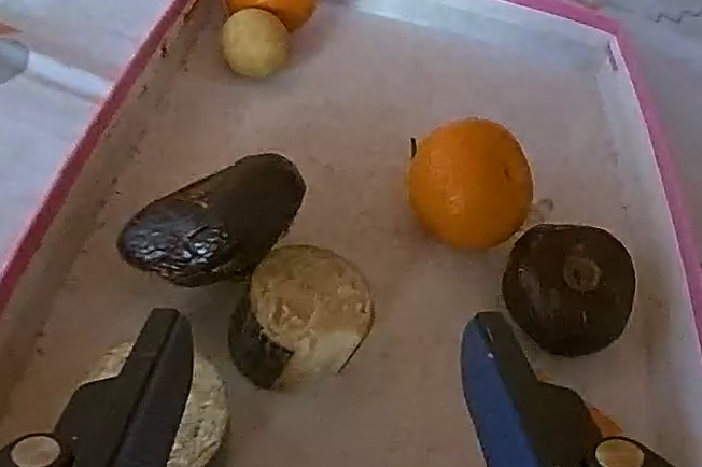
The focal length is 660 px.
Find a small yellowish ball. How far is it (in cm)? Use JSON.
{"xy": [255, 43], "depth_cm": 23.6}
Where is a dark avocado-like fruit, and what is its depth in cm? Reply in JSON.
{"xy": [212, 221], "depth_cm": 15.4}
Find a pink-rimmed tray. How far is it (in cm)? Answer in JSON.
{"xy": [655, 155], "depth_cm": 22.3}
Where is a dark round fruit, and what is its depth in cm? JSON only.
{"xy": [570, 288], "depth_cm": 17.5}
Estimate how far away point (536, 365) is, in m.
0.179
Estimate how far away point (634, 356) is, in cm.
18.7
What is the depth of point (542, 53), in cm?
29.0
